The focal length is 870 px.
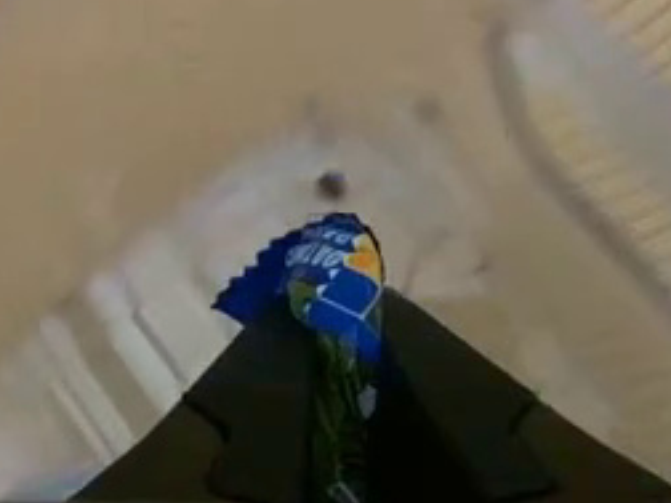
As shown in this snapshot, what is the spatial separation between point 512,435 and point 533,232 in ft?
0.432

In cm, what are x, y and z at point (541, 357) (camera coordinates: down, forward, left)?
(2.3, 19.6, -4.4)

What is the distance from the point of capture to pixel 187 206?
0.208 meters

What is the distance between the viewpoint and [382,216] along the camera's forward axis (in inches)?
8.00

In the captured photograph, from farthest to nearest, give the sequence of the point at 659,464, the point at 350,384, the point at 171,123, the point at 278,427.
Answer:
the point at 171,123 > the point at 659,464 > the point at 350,384 > the point at 278,427

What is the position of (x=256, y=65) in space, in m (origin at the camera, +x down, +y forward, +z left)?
(-0.046, 0.211, 0.020)

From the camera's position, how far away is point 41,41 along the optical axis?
8.58 inches

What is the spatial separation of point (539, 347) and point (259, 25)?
0.101 metres

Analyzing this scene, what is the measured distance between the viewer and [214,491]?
61mm

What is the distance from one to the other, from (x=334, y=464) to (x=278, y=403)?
0.024m

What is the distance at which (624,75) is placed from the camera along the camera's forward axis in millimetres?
203

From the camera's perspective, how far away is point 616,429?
0.192 meters

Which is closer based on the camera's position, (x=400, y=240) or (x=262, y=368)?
(x=262, y=368)

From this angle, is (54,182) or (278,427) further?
(54,182)

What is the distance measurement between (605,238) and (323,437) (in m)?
0.117

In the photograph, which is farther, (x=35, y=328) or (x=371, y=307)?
(x=35, y=328)

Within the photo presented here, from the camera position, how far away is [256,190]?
20.7cm

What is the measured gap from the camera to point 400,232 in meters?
0.202

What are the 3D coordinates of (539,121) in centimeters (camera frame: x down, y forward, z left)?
(-3.0, 20.3, -4.6)

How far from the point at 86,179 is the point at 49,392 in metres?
0.053

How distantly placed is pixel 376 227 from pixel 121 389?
7.1 centimetres

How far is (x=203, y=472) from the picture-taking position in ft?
0.209

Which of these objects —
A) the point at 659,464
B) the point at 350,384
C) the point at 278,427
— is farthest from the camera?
the point at 659,464
